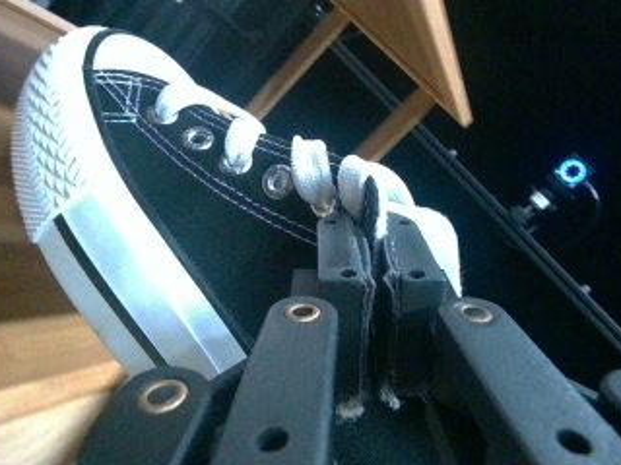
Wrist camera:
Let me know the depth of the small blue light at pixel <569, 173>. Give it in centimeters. Approximately 110.0 centimeters.
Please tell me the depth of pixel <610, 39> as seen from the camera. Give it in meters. I'd estimate 1.085 meters.
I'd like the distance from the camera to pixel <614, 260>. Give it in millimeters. Approximately 1065 millimeters.
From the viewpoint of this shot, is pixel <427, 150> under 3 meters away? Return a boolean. true
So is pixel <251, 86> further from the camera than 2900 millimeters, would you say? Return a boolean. false
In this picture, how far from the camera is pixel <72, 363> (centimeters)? Roughly 34.9 centimeters.
